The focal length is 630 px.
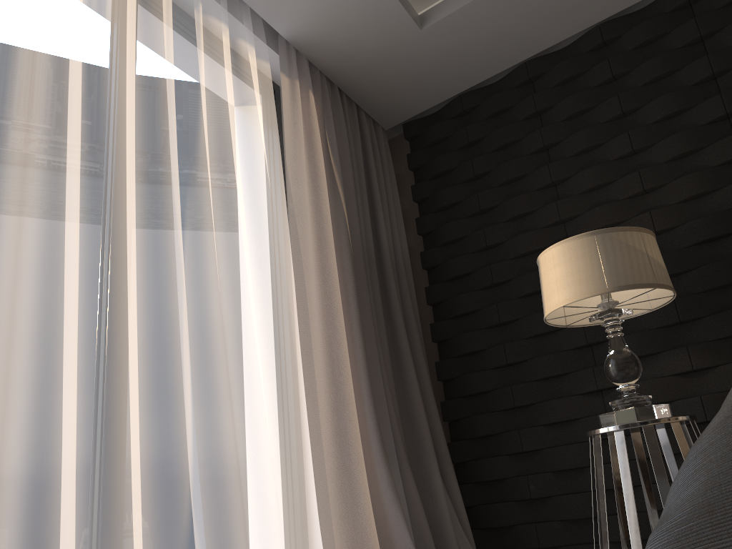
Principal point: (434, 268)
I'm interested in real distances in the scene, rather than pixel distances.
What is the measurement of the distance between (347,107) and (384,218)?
0.61 m

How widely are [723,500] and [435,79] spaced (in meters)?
3.07

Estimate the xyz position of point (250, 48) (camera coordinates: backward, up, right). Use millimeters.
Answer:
(-2599, 909, -762)

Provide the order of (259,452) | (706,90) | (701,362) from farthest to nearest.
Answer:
(706,90) → (701,362) → (259,452)

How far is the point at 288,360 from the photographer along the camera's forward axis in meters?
2.32

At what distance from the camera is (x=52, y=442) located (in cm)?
140

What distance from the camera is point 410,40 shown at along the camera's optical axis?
117 inches

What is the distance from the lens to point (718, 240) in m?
2.56

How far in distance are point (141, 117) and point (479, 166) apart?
67.7 inches

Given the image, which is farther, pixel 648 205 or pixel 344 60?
pixel 344 60

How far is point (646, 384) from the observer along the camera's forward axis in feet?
8.42

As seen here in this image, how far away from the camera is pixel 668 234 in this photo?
8.81 feet

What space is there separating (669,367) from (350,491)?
1.35 meters

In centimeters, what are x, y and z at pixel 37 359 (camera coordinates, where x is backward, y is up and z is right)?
(-145, -21, -92)

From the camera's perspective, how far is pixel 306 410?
2.37m

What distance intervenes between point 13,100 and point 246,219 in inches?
36.2

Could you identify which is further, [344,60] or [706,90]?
[344,60]

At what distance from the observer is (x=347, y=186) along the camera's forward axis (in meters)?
3.01

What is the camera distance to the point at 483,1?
111 inches

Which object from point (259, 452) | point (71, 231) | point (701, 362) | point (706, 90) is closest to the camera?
point (71, 231)

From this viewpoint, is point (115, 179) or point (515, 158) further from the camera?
point (515, 158)

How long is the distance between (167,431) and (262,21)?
1.97 m

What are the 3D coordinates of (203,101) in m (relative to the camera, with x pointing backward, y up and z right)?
(-2.22, 0.59, -0.82)
